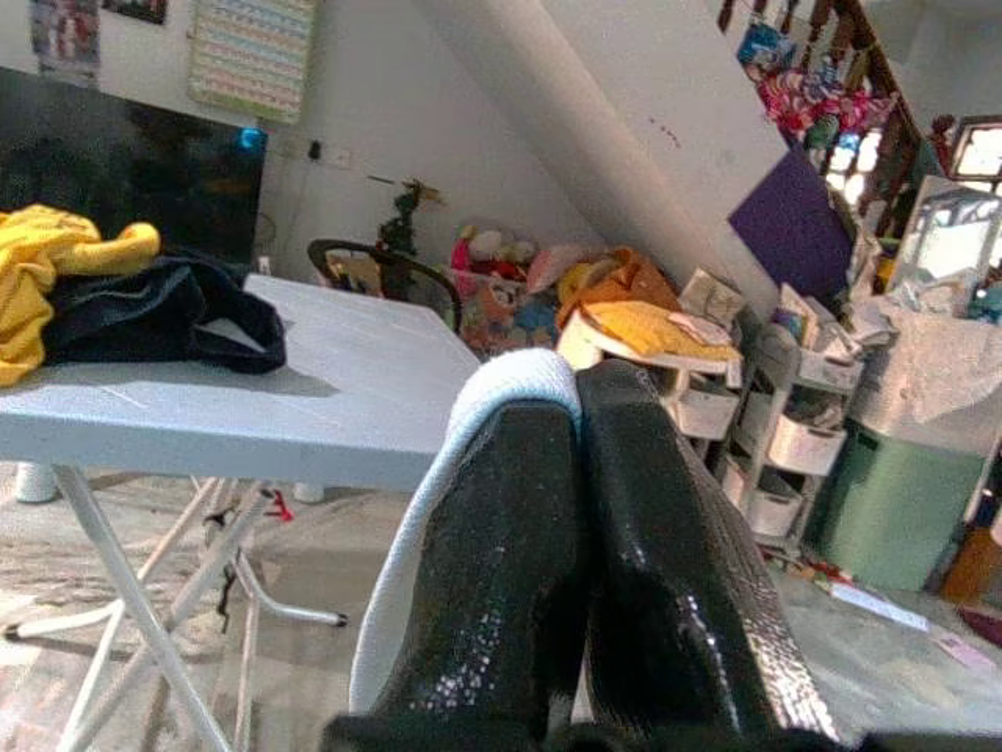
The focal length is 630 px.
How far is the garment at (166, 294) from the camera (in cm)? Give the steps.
True size ≈ 11.2 cm
Opposite edges: (163, 360), (169, 255)
Size in the image = √((169 − 163)² + (360 − 255)²) = 105 px
Depth = focal length × true size ÷ size in the image = 630 × 11.2 ÷ 105 = 67.2 cm
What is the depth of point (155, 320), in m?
0.66
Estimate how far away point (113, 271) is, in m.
0.66
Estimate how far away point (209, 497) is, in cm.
102.0
